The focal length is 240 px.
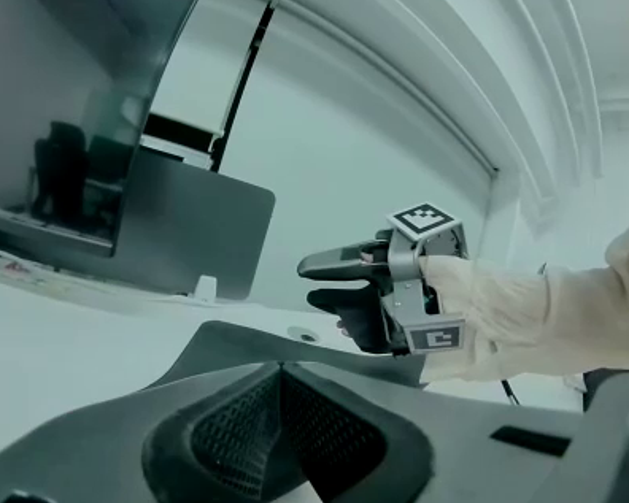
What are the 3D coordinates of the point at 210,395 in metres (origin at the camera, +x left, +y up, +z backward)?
(0.033, -0.048, -0.068)

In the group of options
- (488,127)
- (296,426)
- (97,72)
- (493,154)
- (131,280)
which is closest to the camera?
(296,426)

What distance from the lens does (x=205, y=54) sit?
0.558 metres

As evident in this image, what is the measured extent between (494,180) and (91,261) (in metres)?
2.177

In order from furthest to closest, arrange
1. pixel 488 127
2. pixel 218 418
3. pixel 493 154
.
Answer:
pixel 493 154
pixel 488 127
pixel 218 418

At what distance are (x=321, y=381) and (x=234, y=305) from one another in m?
0.429

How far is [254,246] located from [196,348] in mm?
234

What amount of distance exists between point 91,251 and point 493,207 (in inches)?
81.28

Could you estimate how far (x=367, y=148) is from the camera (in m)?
0.915

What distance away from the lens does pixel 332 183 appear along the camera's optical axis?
33.84 inches

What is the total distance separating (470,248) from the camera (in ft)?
4.897

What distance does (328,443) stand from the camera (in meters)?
0.071

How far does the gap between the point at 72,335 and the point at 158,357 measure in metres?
0.111

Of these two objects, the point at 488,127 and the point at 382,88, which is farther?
the point at 488,127

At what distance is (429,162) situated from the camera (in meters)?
1.128

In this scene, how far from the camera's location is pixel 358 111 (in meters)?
0.866

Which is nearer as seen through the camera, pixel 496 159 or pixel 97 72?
pixel 97 72

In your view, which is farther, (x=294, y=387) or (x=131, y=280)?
(x=131, y=280)

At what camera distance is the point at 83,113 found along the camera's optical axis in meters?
0.167

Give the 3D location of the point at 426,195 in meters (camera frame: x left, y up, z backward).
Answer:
(-0.562, 0.272, -1.148)

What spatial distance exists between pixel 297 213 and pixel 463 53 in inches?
44.06

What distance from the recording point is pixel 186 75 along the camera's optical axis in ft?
1.790

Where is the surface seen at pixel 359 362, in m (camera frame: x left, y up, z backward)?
(-0.083, -0.195, -0.404)
